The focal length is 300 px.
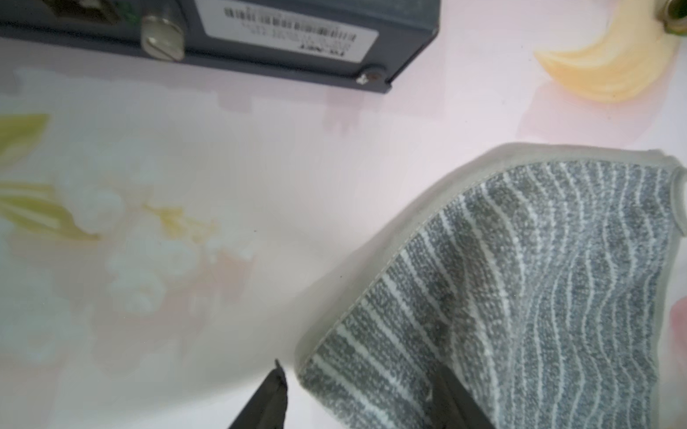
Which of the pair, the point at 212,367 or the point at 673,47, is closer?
the point at 212,367

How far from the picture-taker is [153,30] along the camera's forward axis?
0.271 feet

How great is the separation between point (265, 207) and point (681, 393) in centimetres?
25.7

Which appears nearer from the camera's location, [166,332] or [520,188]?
[166,332]

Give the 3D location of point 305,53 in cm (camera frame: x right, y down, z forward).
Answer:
(-1.2, -5.0, 9.9)

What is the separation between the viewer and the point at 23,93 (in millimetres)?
97

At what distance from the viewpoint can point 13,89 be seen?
3.80 inches

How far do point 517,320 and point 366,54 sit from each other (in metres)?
0.119

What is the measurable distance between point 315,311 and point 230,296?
0.104ft

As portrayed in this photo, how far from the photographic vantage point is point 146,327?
0.343 ft

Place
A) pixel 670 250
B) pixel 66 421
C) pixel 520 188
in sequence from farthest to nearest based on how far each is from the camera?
pixel 670 250, pixel 520 188, pixel 66 421

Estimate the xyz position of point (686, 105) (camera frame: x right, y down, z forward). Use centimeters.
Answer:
(19.9, -5.9, 16.0)

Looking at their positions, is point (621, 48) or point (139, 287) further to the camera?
point (621, 48)

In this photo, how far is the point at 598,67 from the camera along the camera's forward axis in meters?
0.145

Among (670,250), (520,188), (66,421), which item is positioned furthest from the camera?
(670,250)

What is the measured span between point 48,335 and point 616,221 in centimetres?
24.2

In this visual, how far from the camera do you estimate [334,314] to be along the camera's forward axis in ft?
0.386

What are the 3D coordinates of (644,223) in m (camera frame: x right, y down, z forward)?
(0.163, 0.005, 0.150)

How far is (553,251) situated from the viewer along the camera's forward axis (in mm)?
137

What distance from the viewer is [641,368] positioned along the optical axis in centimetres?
15.4

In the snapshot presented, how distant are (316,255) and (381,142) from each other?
0.050 metres

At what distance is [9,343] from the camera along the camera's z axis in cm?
9.7

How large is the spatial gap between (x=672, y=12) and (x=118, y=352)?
30.2 centimetres
